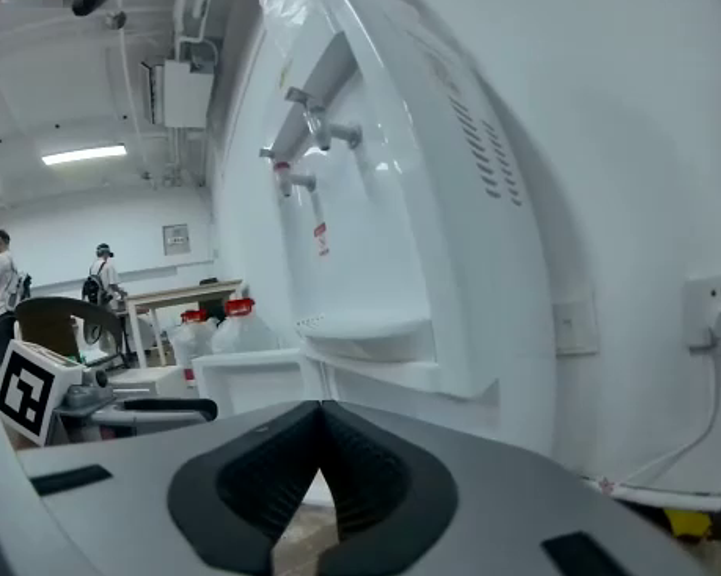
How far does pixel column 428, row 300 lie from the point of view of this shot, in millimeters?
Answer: 168
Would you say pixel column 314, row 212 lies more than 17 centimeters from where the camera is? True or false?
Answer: true
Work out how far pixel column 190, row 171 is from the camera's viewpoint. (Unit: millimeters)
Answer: 3366
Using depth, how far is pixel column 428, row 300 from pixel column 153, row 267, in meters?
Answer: 4.671
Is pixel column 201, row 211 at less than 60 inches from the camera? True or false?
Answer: false
